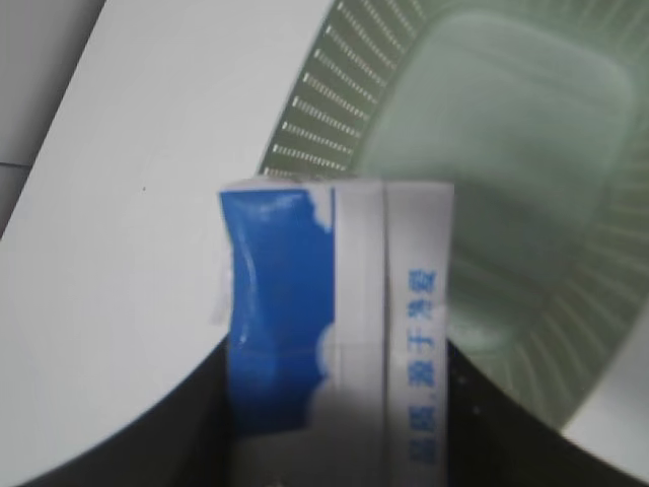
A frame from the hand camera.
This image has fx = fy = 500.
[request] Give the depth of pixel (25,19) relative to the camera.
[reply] around 325 mm
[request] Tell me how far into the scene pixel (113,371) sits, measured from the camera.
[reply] around 329 mm
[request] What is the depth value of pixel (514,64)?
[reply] around 241 mm
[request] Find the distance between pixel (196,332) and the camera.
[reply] around 308 mm
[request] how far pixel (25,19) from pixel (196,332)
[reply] around 231 mm
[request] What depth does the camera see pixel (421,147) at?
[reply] around 258 mm
